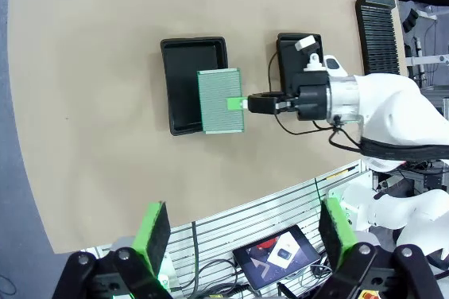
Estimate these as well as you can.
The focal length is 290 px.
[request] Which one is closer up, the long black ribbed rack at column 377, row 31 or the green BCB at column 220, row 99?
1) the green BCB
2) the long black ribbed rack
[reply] 1) the green BCB
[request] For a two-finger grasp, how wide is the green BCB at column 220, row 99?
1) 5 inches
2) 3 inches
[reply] 2) 3 inches
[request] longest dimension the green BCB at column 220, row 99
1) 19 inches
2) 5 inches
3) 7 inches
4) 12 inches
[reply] 2) 5 inches
